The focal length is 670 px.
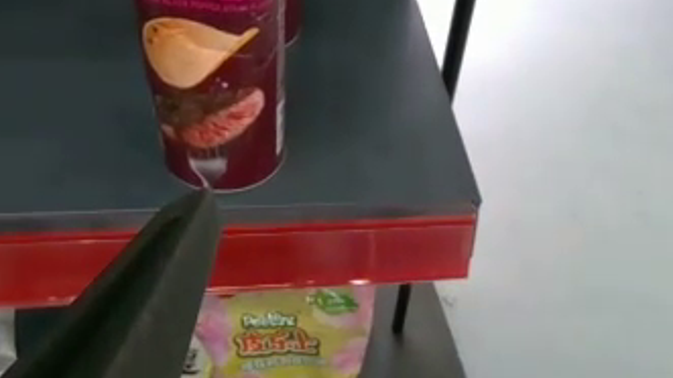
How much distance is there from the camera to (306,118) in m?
0.406

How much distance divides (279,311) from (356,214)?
0.885 feet

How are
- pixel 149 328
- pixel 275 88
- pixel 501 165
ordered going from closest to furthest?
pixel 149 328 → pixel 275 88 → pixel 501 165

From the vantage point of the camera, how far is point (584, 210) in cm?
159.5

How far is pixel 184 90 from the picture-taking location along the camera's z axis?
12.59 inches

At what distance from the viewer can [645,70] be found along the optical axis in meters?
2.003

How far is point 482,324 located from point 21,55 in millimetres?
1109

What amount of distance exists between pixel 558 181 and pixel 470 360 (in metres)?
0.584

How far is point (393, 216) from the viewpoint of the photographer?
0.362 m

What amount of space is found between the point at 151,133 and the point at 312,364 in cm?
31.3

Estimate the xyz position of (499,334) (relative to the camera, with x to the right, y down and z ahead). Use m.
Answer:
(0.335, 0.307, 1.349)

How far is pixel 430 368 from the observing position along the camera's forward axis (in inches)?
48.76

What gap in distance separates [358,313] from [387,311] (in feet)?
2.425

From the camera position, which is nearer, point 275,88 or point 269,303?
point 275,88

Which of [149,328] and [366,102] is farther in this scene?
[366,102]

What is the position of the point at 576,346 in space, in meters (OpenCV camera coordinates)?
(0.497, 0.332, 1.333)

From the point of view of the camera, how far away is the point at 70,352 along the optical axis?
85 millimetres

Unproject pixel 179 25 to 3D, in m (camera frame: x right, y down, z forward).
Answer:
(-0.065, -0.067, 0.297)

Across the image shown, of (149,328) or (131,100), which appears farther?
(131,100)

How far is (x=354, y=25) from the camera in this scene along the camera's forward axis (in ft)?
1.565

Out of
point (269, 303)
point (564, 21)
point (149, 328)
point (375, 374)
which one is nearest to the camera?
point (149, 328)

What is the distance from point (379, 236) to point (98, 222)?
0.466 ft

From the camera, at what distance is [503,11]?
214.6 cm
